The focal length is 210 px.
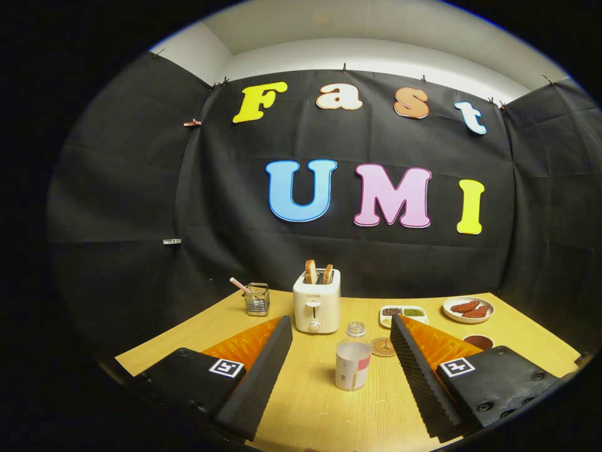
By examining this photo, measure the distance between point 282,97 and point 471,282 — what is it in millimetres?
1520

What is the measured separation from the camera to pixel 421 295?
30.82 inches

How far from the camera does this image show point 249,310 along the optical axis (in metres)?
0.596

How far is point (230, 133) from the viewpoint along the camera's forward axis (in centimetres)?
95.0

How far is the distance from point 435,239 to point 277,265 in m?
0.717

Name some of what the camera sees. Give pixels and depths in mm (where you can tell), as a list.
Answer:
- round coaster [383,347]: 393 mm
- dark cup [478,342]: 233 mm
- capped clear bottle [353,364]
- light wooden table [315,408]

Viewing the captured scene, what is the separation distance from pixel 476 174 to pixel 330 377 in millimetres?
1170

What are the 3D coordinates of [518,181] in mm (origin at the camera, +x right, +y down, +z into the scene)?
(1240, -343, 660)

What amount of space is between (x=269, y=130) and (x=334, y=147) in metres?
0.346

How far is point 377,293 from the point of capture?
81.2 centimetres

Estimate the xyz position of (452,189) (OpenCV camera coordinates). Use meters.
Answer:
(0.697, -0.213, 0.761)

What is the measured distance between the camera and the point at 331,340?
459mm

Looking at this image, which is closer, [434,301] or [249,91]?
[434,301]

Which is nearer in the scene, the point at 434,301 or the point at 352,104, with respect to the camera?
the point at 434,301

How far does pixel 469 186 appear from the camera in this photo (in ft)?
2.442

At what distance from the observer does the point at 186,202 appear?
37.68 inches

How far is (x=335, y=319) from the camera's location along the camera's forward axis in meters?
0.485
